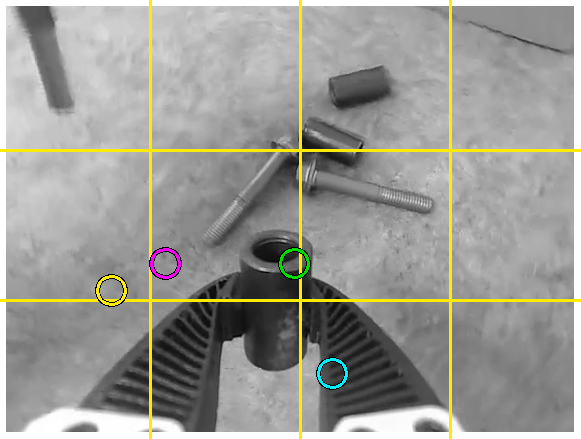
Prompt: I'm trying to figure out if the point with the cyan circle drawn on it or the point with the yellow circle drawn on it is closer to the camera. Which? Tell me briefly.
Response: The point with the cyan circle drawn on it is the nearer one.

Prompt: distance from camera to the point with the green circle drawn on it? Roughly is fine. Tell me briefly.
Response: Roughly 4 inches from the viewpoint.

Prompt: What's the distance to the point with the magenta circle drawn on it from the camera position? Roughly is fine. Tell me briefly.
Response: Its depth is about 9 inches.

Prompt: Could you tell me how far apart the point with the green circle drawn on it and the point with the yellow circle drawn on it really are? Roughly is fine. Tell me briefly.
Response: ~6 inches

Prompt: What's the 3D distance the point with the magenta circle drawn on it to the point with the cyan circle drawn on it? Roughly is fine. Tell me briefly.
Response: roughly 6 inches

